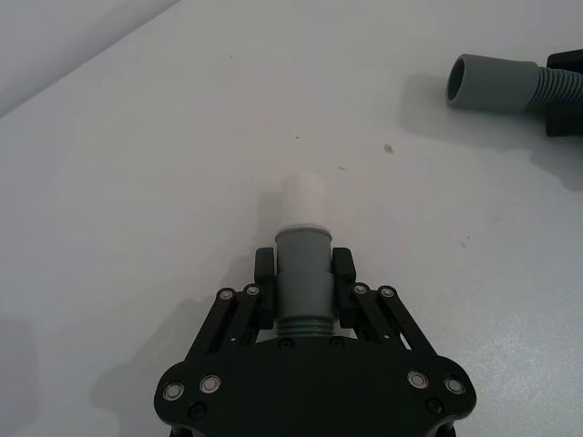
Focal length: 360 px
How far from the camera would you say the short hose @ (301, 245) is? ~15.0cm
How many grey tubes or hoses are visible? There are two grey tubes or hoses visible.
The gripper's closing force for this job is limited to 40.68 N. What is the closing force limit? 40.68 N
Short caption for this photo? Gripper holding a grey tube with a white tip
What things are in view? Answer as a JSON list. ["black gripper", "grey tube with a white end", "grey ribbed hose", "black object holding the hose", "white surface"]
